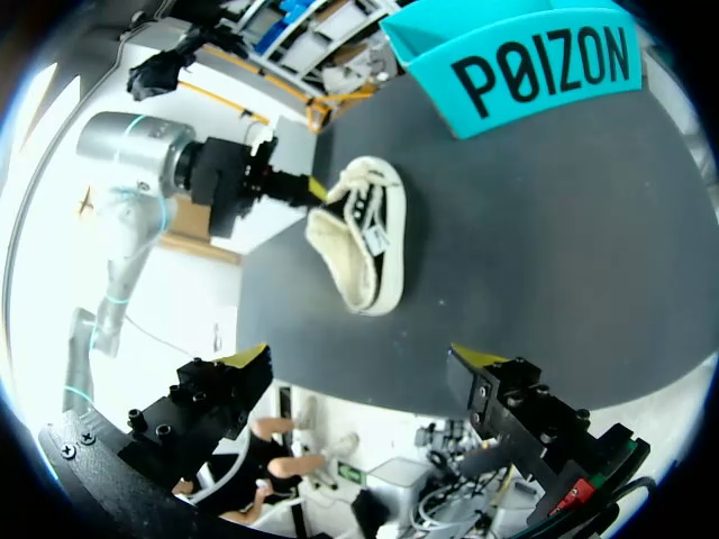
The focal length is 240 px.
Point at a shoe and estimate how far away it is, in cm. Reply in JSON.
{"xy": [355, 230], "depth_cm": 28.7}
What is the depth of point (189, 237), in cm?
119.5
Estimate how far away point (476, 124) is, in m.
0.27
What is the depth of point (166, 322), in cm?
109.1
